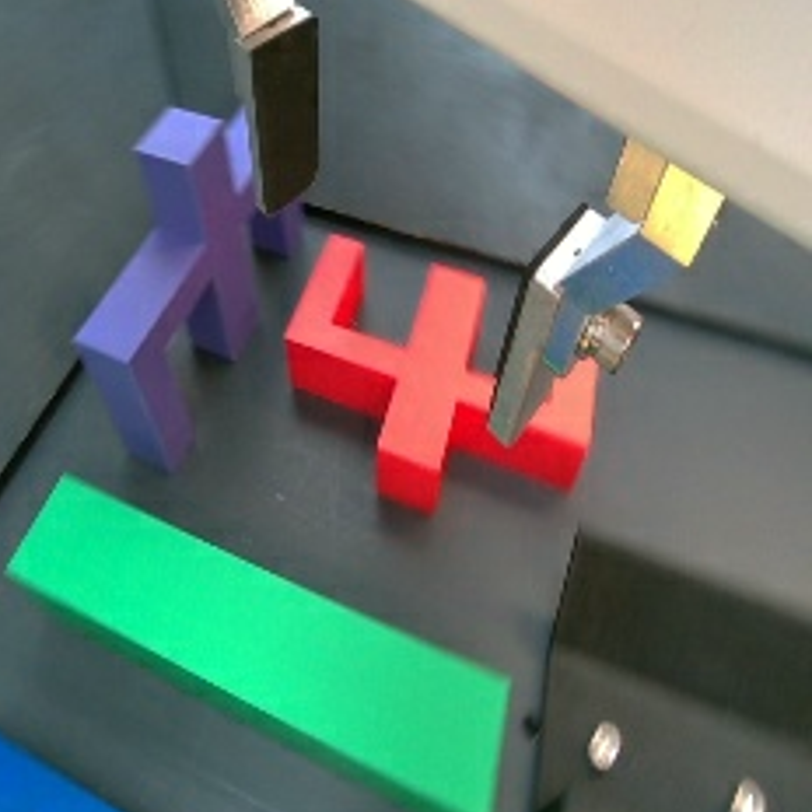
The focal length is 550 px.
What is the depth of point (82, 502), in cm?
23.6
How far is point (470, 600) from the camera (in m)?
0.249
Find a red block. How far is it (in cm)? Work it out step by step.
Location: (428, 400)
Edge pixels: (285, 338), (590, 440)
Size in the image = √((590 - 285)² + (440 - 338)²) = 322 px
Physical size ≈ 15.4 cm
Depth = focal length × physical size / size in the image = 550 × 15.4 / 322 = 26.3 cm
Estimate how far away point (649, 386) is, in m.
0.302
